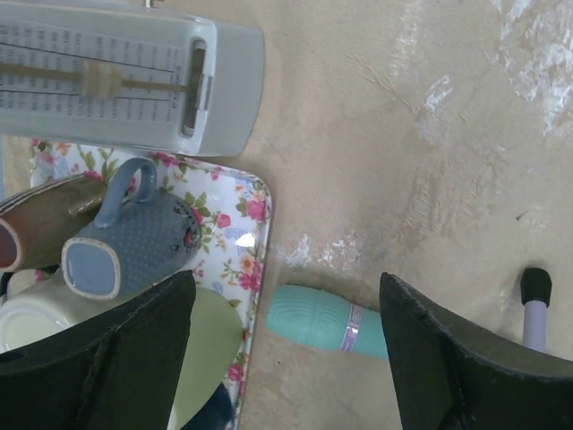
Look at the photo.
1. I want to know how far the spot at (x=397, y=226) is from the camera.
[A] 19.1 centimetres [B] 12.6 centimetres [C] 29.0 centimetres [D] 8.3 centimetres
C
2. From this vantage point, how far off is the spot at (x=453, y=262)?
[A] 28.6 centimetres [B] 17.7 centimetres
A
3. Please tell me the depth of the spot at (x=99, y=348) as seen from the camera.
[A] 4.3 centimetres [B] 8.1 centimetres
B
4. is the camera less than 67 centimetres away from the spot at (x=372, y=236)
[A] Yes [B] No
A
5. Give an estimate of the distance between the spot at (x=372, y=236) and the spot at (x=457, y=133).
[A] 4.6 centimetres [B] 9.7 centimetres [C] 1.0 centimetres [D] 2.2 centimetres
B
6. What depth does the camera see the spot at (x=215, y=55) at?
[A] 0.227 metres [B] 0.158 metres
A
